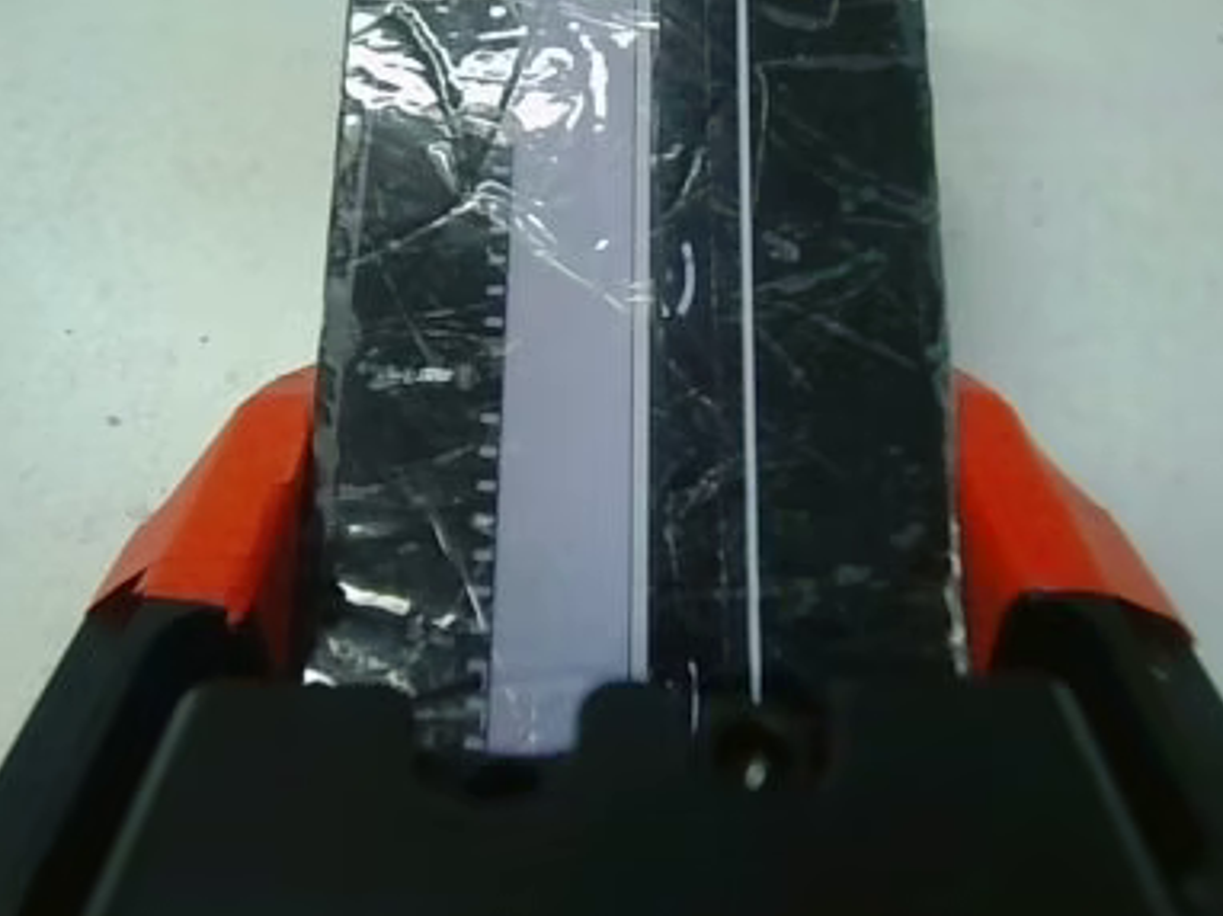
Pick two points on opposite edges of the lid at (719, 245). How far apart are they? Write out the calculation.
Actual size ≈ 6.6 cm
Opposite edges: (332, 267), (936, 234)
Size in the image = √((936 − 332)² + (267 − 234)²) = 605 px
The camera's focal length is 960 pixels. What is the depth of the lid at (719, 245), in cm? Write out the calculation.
Distance from the camera = focal length × actual size ÷ size in the image = 960 × 6.6 ÷ 605 = 10.5 cm
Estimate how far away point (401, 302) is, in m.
0.105
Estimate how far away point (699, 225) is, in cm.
10.4
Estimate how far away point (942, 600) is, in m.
0.094
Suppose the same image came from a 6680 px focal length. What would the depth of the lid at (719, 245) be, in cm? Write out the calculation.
Distance from the camera = focal length × actual size ÷ size in the image = 6680 × 6.6 ÷ 605 = 72.9 cm
